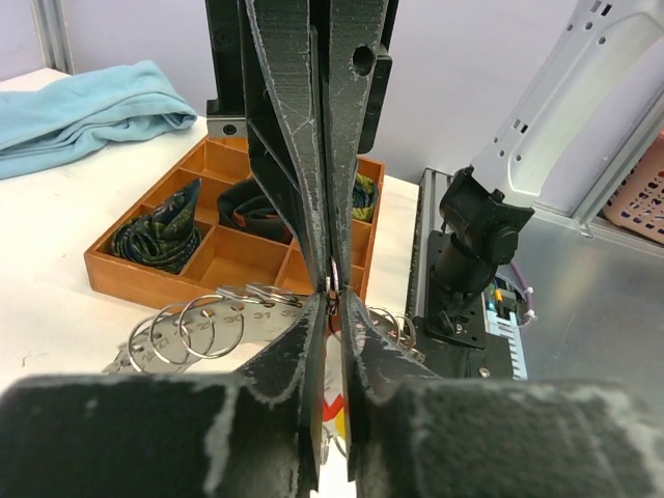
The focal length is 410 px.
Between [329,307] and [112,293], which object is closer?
[329,307]

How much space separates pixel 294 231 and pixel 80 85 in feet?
1.942

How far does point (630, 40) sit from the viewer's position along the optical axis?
31.1 cm

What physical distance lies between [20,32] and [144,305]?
2.047 ft

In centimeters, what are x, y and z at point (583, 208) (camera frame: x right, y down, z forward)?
(44.2, -7.3, 72.3)

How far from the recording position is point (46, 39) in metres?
0.726

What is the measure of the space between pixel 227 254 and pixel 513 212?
0.994ft

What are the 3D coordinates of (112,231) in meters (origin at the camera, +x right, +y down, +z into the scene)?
(-0.216, -0.016, 0.385)

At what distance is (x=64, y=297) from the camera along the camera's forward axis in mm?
375

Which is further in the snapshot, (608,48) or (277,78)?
(608,48)

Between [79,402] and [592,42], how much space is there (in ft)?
1.332

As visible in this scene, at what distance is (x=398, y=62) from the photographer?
649 millimetres

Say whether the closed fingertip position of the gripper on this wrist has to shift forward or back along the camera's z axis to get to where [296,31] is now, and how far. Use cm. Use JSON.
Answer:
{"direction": "back", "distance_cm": 2.2}

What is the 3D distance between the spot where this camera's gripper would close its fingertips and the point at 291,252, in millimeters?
283

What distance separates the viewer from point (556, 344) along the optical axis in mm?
478

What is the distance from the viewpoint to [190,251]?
1.306 feet

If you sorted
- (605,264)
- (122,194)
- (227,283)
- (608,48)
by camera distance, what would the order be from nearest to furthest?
(608,48) → (227,283) → (122,194) → (605,264)

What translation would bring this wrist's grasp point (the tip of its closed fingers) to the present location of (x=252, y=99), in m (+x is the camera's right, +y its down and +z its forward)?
(-0.031, -0.078, 0.010)

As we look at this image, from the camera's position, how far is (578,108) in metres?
0.348

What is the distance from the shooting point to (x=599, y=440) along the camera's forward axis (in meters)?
0.031

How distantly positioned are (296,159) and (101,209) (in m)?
0.434

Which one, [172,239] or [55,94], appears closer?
[172,239]

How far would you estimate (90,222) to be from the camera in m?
0.456

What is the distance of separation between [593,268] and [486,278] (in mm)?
277

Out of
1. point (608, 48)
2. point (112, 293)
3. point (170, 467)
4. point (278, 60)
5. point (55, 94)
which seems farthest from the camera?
point (55, 94)

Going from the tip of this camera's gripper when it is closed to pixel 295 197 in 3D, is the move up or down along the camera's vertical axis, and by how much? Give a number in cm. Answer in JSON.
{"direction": "up", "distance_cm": 4.0}

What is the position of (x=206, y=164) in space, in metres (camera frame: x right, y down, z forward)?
(-0.186, -0.119, 0.574)
